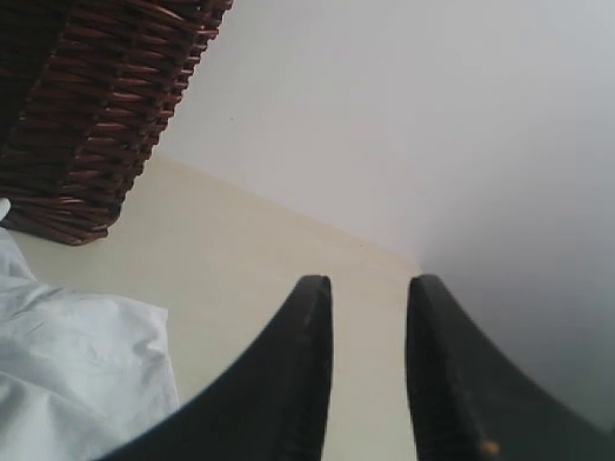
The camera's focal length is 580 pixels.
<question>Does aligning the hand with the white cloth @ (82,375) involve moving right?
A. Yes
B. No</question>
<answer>B</answer>
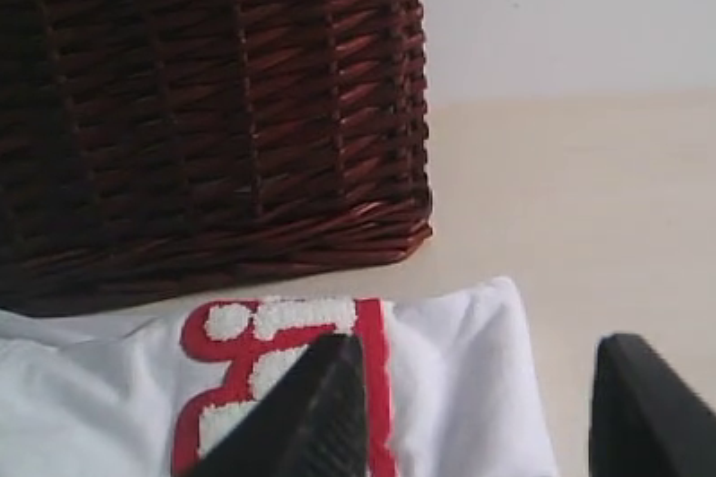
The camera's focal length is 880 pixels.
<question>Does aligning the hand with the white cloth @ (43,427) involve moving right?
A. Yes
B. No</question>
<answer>B</answer>
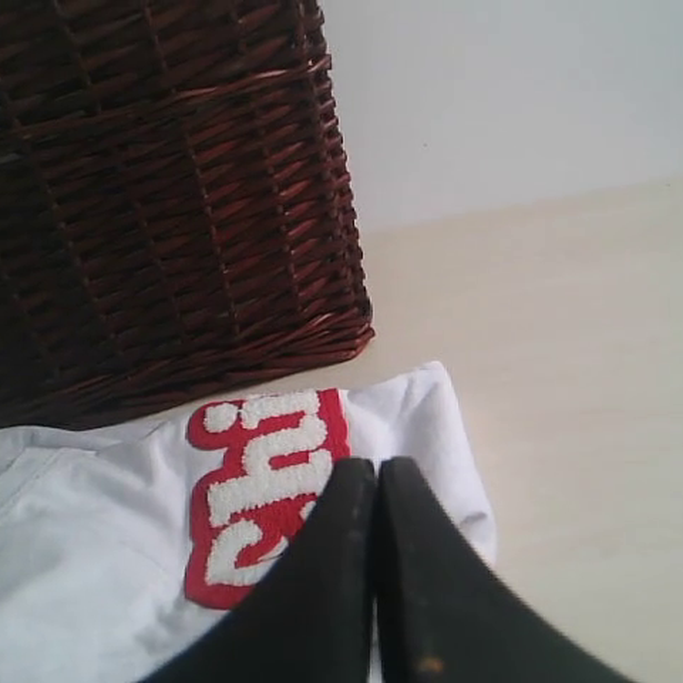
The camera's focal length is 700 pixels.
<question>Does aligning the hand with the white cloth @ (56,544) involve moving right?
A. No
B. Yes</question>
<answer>A</answer>
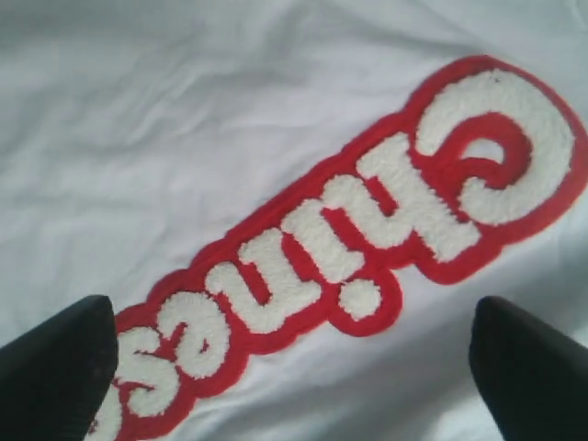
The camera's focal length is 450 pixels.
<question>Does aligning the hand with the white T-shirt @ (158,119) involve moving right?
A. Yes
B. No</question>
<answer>B</answer>
